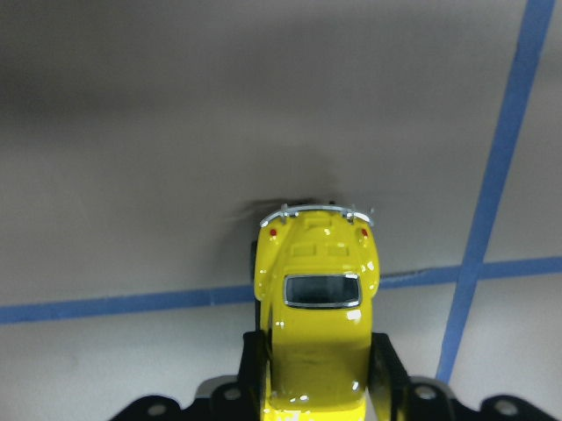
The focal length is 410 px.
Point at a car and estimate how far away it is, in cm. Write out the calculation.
Position in the image: (317, 271)
Edges: (257, 312), (371, 312)
Size in the image = 371 - 257 = 114 px
Actual size: about 4.3 cm
Depth = focal length * actual size / size in the image = 410 * 4.3 / 114 = 15.5 cm
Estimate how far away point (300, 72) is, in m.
0.145
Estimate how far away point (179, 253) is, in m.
0.179
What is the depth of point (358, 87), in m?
0.150
